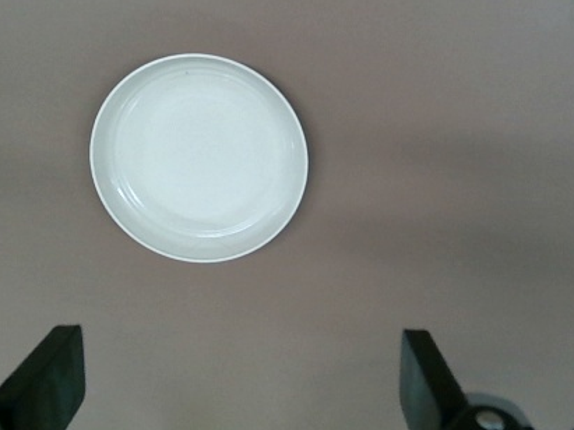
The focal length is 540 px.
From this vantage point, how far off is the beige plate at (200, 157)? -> Its depth is about 51.3 centimeters.
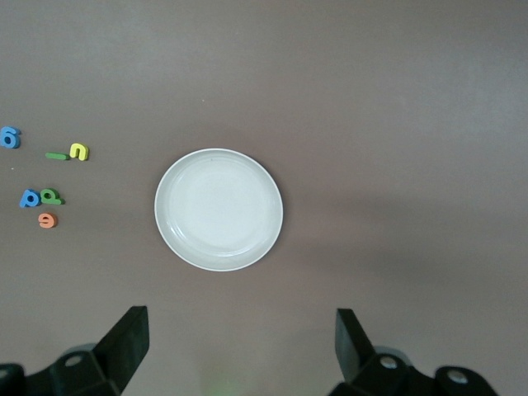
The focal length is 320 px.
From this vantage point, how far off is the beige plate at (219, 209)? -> Its depth is about 51.5 centimeters.
